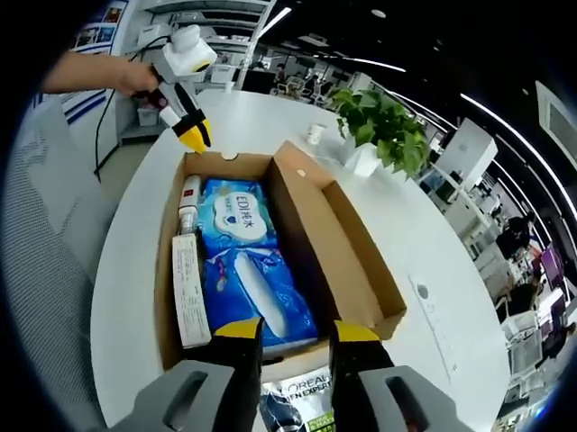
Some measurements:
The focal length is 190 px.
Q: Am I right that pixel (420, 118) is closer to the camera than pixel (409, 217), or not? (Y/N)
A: N
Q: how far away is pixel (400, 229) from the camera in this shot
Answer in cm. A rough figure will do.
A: about 48 cm
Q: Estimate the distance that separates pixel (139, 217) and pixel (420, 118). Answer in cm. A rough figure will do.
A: about 703 cm
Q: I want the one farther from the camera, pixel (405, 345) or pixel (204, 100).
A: pixel (204, 100)
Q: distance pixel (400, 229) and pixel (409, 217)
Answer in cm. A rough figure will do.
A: about 13 cm
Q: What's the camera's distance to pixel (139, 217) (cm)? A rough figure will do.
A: about 24 cm
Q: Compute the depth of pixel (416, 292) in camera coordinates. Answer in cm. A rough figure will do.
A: about 33 cm
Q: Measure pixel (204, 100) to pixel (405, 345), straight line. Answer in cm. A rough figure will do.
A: about 123 cm
